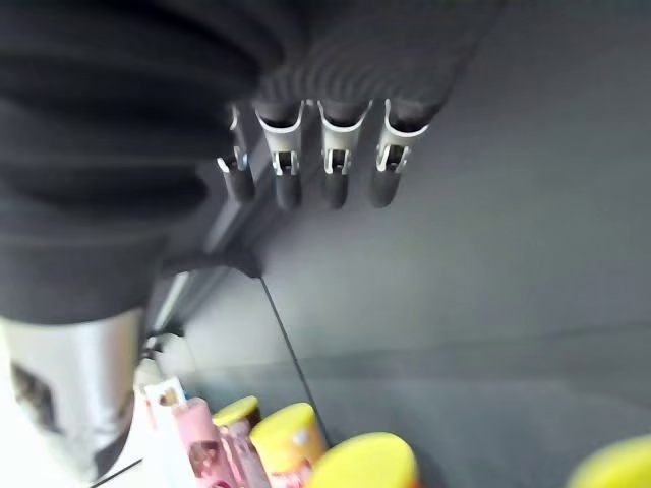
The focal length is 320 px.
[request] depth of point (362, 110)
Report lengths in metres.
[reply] About 0.126 m from the camera.
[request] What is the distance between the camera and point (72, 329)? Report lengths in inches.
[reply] I'd estimate 3.2 in.
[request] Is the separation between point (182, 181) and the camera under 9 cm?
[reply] yes
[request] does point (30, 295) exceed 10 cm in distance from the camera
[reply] no
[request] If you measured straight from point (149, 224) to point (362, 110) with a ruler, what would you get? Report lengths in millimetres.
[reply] Around 95 mm.
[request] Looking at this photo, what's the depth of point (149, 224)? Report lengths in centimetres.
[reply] The camera is 6.7 cm from point (149, 224).
